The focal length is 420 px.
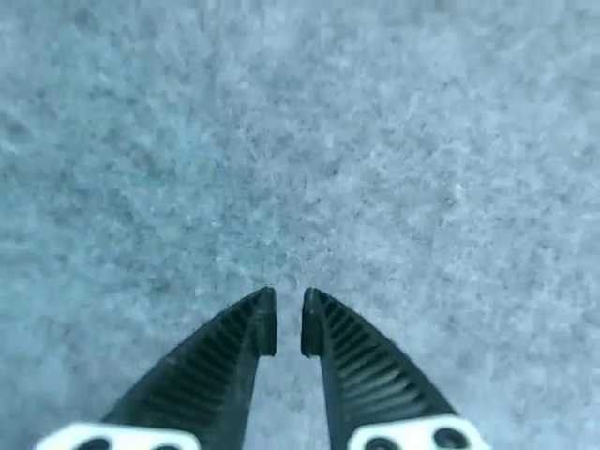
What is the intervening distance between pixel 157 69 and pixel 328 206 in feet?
0.23

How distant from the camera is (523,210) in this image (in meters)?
0.14

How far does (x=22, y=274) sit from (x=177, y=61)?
3.31 inches

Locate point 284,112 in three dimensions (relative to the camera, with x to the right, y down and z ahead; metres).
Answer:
(-0.008, -0.037, 0.140)

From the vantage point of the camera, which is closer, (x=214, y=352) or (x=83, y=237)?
(x=214, y=352)

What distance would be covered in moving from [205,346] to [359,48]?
10.5cm

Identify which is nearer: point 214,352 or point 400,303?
point 214,352

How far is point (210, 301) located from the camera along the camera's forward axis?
13.8cm

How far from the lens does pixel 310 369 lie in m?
0.14

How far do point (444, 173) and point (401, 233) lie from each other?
25 millimetres

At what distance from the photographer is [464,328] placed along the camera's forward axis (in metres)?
0.14

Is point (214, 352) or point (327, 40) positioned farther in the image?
point (327, 40)

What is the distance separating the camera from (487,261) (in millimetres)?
144

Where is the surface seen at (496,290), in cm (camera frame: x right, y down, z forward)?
(6.3, 2.2, 14.4)

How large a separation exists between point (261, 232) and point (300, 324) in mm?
33

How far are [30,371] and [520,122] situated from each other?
0.18 m

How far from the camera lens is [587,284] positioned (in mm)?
146

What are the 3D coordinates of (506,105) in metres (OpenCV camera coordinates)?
(0.067, -0.041, 0.144)

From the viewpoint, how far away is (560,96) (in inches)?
5.75

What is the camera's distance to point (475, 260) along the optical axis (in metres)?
0.14

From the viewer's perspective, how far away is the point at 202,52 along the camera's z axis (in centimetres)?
13.8
